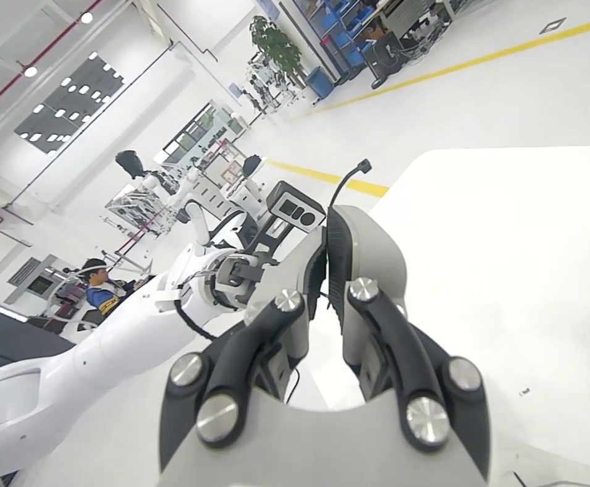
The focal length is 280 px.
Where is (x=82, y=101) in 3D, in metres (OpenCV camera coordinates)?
(-4.267, -2.944, 5.960)

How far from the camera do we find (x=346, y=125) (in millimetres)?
3458

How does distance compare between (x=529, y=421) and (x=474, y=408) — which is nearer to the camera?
(x=474, y=408)

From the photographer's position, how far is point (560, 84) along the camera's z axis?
136.3 centimetres

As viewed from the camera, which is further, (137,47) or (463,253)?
(137,47)

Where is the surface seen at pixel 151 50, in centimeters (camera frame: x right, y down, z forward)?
(-296.9, -409.1, 590.5)

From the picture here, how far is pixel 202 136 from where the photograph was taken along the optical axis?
6282mm

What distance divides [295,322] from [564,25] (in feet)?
9.44

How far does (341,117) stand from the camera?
12.418ft

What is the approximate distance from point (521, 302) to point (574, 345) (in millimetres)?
70

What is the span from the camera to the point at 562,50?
4.878 feet

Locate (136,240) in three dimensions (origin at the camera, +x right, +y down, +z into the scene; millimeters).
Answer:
(-3215, -99, 6135)

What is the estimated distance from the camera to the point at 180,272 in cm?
39.0

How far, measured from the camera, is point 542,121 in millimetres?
1319

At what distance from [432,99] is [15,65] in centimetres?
722.7

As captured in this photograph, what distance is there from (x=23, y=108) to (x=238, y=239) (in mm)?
6242

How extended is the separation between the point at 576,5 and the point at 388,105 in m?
1.58

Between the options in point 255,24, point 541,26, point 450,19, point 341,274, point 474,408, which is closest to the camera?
point 474,408

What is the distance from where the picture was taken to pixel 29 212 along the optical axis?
6218 mm

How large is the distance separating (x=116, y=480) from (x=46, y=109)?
677.9 cm

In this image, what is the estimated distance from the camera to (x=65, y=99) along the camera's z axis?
589.9cm

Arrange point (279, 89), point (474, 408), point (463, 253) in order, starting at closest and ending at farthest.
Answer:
point (474, 408), point (463, 253), point (279, 89)

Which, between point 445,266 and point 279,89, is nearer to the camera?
point 445,266
